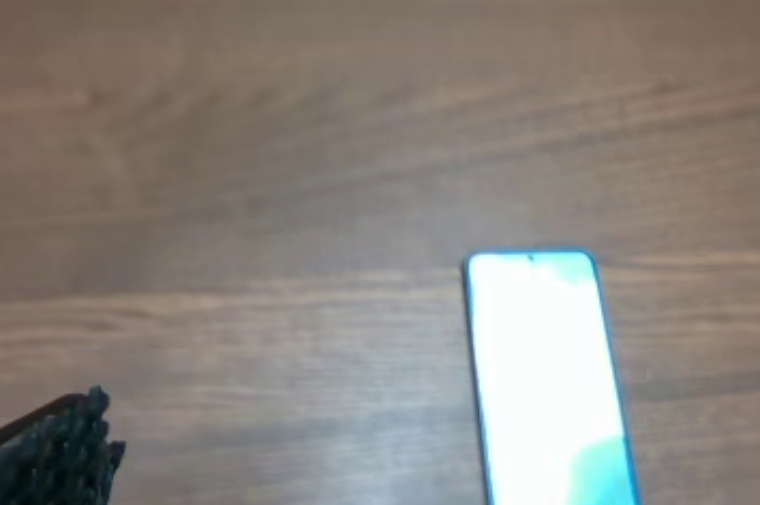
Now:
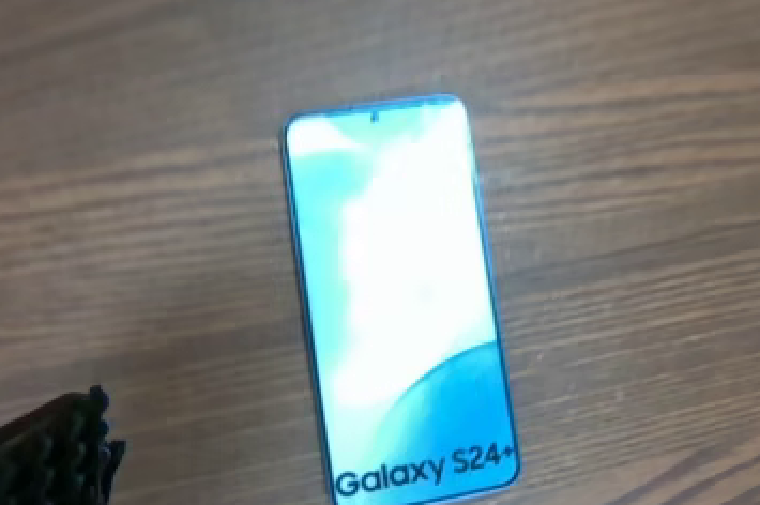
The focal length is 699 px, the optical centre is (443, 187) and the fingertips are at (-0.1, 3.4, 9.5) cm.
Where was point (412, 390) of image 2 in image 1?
[558, 467]
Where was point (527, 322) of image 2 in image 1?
[644, 424]
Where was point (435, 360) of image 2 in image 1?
[576, 446]
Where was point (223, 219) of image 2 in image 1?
[420, 323]
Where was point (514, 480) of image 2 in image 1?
out of view
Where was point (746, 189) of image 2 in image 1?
out of view
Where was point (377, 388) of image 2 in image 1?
[532, 463]
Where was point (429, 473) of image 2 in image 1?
out of view
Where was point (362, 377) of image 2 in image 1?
[520, 453]
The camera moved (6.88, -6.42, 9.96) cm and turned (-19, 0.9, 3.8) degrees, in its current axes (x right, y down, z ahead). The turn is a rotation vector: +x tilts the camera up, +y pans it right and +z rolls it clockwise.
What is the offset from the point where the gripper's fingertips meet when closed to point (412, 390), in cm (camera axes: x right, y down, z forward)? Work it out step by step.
Same point in image 1: (558, 467)
Lens distortion: small
Corrected for the turn = (558, 467) rotated by (19, -0.9, -3.8) degrees = (549, 214)
Parallax in y = 214 - 390 = -176 px
Pixels from centre = 214 - 187 = 27 px
Depth = (focal length * move down - pixels from centre * move ahead) / parallax = (699 * (-6.42) - 27 * 9.96) / (-176) = (-4487.58 - 268.92) / (-176) = -4756.5 / (-176) = 27.0 cm
Right of the camera = (x - centre x) * depth / focal length = (412 - 443) * 27.0 / 699 = -1.2 cm
Down from the camera = (y - centre y) * depth / focal length = (390 - 187) * 27.0 / 699 = 7.8 cm
Offset = (right, down, depth) - fingertips = (-1.2, 7.8, 27.0) - (-0.1, 3.4, 9.5) = (-1.1, 4.4, 17.5) cm
Is that point where the fingertips would close? no
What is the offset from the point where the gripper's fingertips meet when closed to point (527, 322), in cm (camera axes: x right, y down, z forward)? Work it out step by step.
Same point in image 1: (644, 424)
Lens distortion: small
Corrected for the turn = (644, 424) rotated by (19, -0.9, -3.8) degrees = (629, 171)
Parallax in y = 171 - 322 = -151 px
Pixels from centre = 171 - 187 = -16 px
Depth = (focal length * move down - pixels from centre * move ahead) / parallax = (699 * (-6.42) - (-16) * 9.96) / (-151) = (-4487.58 - (-159.36)) / (-151) = -4328.22 / (-151) = 28.7 cm
Right of the camera = (x - centre x) * depth / focal length = (527 - 443) * 28.7 / 699 = 3.4 cm
Down from the camera = (y - centre y) * depth / focal length = (322 - 187) * 28.7 / 699 = 5.5 cm
Offset = (right, down, depth) - fingertips = (3.4, 5.5, 28.7) - (-0.1, 3.4, 9.5) = (3.5, 2.1, 19.2) cm
Is that point where the fingertips would close? no
